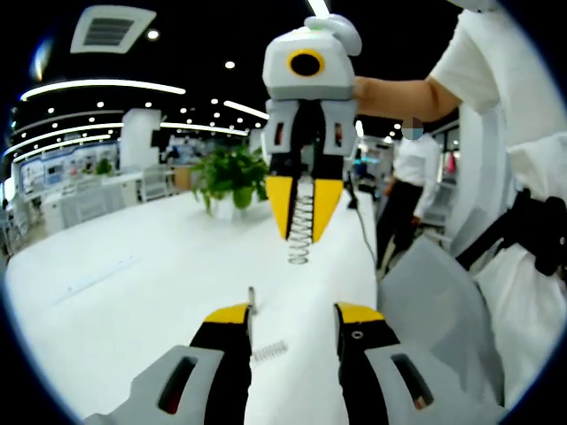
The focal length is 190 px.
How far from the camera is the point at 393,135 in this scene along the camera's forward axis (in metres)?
5.16

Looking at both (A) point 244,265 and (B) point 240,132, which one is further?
(B) point 240,132

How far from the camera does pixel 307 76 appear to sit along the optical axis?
0.12 meters

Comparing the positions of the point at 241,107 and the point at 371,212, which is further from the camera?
the point at 241,107

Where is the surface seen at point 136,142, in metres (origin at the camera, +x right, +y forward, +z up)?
(-4.030, 3.443, 1.978)

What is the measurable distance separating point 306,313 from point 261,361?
0.13 metres

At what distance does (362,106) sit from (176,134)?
6.33 meters

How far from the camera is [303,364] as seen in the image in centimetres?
20.3

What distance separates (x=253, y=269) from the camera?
1.402 ft

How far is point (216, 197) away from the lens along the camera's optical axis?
69.1cm

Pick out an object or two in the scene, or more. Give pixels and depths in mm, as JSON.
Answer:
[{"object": "held spring", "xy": [300, 221], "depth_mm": 143}]

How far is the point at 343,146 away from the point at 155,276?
0.45 m

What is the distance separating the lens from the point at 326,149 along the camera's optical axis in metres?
0.14

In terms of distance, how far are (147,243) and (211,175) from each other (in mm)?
336

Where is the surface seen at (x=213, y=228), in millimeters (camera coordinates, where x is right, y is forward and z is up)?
(-274, 635, -42)

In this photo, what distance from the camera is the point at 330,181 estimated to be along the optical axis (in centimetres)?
13.5

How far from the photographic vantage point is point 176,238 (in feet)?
1.73

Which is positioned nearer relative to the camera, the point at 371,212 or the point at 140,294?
the point at 140,294
